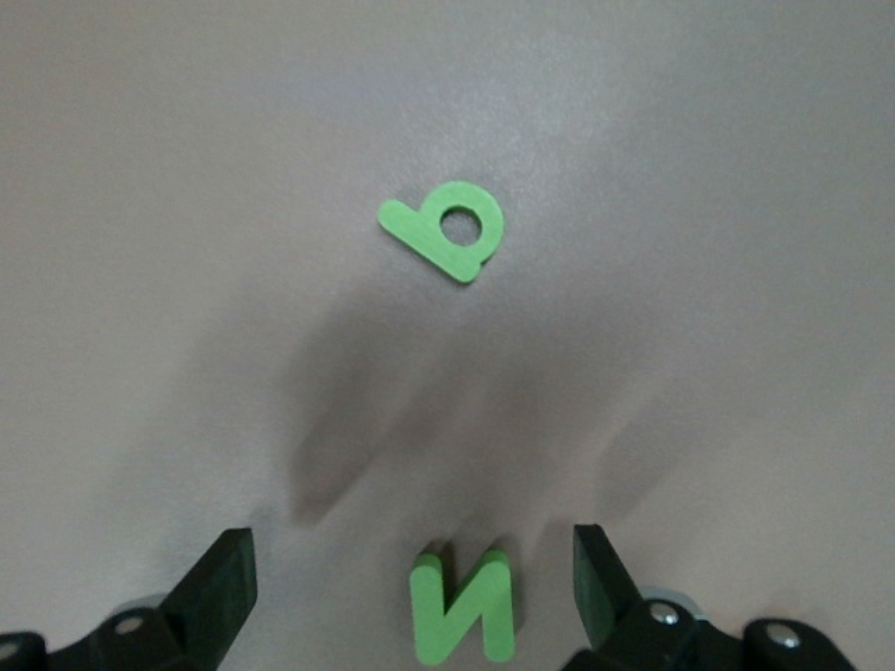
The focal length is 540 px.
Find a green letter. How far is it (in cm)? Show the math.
Pixel: (483, 597)
Opposite edges: (412, 610), (510, 605)
Span in the image = √((510 − 412)² + (610 − 605)²) = 98 px
Real span ≈ 3.0 cm
Depth = focal length × real span ÷ span in the image = 540 × 3.0 ÷ 98 = 16.5 cm
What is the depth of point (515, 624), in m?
0.17
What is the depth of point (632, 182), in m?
0.15
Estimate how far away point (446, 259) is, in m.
0.15
